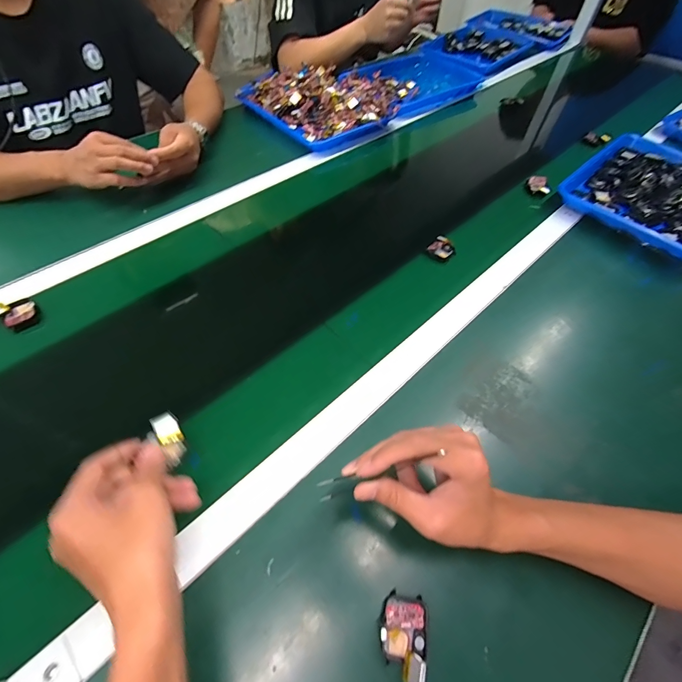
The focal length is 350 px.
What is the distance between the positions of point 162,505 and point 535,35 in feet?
5.468

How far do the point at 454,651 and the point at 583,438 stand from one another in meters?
0.257

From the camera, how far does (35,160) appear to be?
0.565 meters

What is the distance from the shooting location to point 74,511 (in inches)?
9.91

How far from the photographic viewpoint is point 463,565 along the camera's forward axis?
0.326 meters

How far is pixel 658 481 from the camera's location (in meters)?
0.389

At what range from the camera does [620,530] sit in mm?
298

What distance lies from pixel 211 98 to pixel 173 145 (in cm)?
26.7

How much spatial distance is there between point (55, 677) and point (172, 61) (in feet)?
3.526

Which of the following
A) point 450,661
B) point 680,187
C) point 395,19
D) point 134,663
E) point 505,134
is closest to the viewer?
point 134,663

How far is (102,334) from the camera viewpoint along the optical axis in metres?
0.834

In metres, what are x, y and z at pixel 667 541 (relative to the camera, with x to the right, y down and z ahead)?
(0.270, 0.165, 0.293)

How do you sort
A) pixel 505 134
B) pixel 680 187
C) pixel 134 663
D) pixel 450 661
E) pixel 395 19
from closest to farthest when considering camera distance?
pixel 134 663 < pixel 450 661 < pixel 680 187 < pixel 395 19 < pixel 505 134

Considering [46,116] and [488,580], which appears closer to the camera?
[488,580]

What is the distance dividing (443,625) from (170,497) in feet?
0.847

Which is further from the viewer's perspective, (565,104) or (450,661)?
(565,104)

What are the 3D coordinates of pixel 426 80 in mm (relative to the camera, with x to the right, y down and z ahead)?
(239, -726, 987)

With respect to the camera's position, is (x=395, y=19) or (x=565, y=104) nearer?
(x=395, y=19)

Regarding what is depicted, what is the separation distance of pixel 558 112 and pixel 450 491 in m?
2.141

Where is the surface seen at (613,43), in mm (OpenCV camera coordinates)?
(1044, -1142, 1359)

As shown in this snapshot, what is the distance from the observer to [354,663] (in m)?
0.285

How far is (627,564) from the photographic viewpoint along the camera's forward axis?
0.291 m

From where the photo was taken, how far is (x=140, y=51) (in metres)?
0.776
